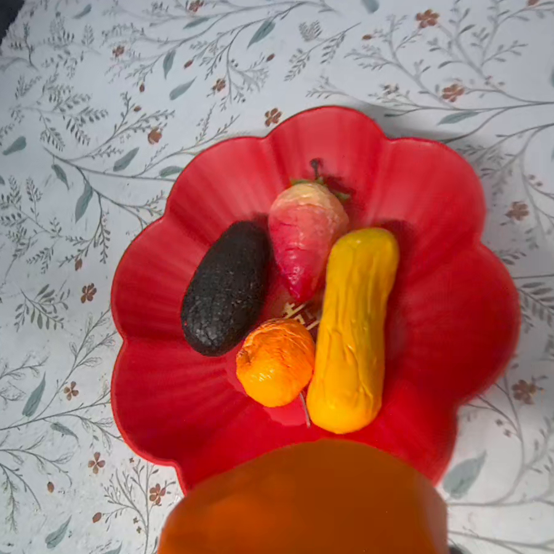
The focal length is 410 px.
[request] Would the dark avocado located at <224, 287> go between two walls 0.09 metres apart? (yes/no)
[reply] yes
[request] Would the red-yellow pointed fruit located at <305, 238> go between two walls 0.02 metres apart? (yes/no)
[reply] no
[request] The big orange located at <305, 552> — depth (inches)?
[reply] 2.9 inches
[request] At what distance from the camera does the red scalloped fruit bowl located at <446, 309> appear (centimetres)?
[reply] 25.0 centimetres
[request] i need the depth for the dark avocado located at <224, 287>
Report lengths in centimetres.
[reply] 26.5 centimetres
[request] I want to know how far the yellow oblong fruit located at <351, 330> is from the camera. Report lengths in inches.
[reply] 9.4 inches
